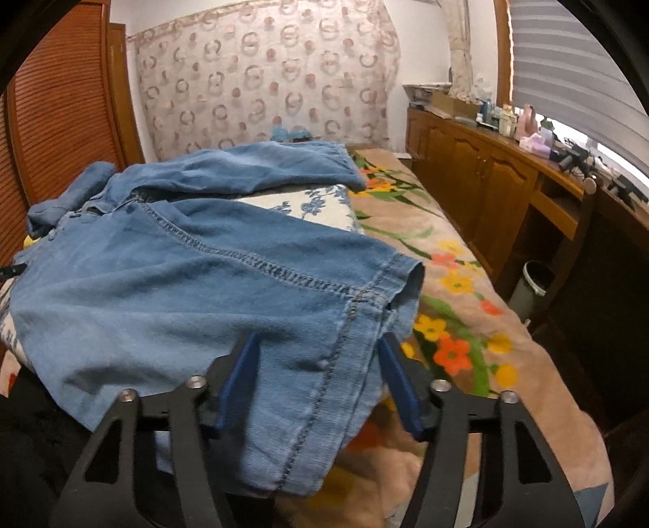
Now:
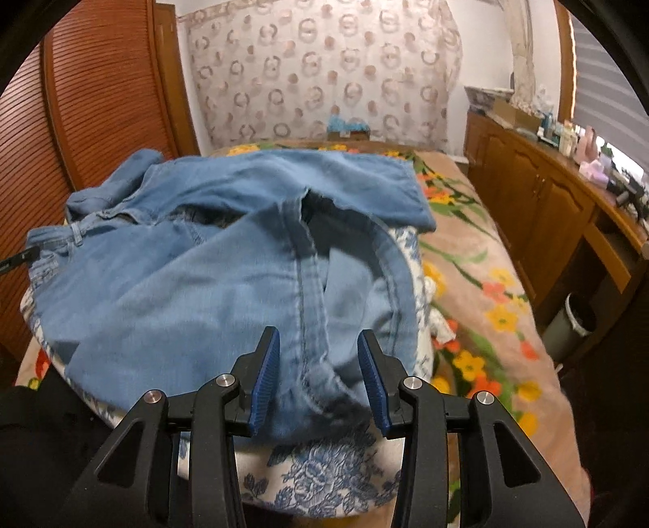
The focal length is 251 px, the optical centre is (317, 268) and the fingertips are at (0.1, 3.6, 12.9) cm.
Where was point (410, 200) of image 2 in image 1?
[339, 166]
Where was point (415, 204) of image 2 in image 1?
[344, 169]
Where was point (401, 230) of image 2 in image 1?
[331, 186]
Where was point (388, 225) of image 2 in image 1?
[318, 184]
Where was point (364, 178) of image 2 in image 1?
[297, 154]
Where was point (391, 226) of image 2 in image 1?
[321, 184]
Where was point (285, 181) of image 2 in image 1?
[229, 165]
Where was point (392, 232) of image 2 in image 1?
[322, 189]
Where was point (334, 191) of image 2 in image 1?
[270, 166]
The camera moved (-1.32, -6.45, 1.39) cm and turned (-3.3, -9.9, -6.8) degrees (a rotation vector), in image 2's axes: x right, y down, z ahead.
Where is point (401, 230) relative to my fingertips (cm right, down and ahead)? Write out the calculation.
Same point in image 1: (331, 186)
Lens distortion: small
Without the rotation = (331, 186) rotated by (3.3, 9.9, 6.8) degrees = (387, 172)
Parallax in y = 172 - 230 = -58 px
Pixels from centre = 172 - 268 = -96 px
Depth = (focal length × move down - pixels from centre × move ahead) / parallax = (251 × (-6.45) - (-96) × 1.39) / (-58) = (-1618.95 - (-133.44)) / (-58) = -1485.51 / (-58) = 25.6 cm
Right of the camera ≈ 9.0 cm
Down from the camera ≈ -4.1 cm
From the fingertips = (right, down, depth) - fingertips = (9.0, -4.1, 25.6) - (0.1, 3.6, 12.9) = (8.9, -7.7, 12.7) cm
Between the fingers? no
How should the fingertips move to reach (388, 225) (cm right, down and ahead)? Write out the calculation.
Same point in image 1: (318, 184)
Lens distortion: small
Without the rotation = (318, 184) rotated by (3.3, 9.9, 6.8) degrees = (374, 169)
Parallax in y = 169 - 225 = -56 px
Pixels from centre = 169 - 268 = -99 px
Depth = (focal length × move down - pixels from centre × move ahead) / parallax = (251 × (-6.45) - (-99) × 1.39) / (-56) = (-1618.95 - (-137.61)) / (-56) = -1481.34 / (-56) = 26.5 cm
Right of the camera ≈ 7.8 cm
Down from the camera ≈ -4.8 cm
From the fingertips = (right, down, depth) - fingertips = (7.8, -4.8, 26.5) - (0.1, 3.6, 12.9) = (7.7, -8.4, 13.6) cm
Between the fingers? no
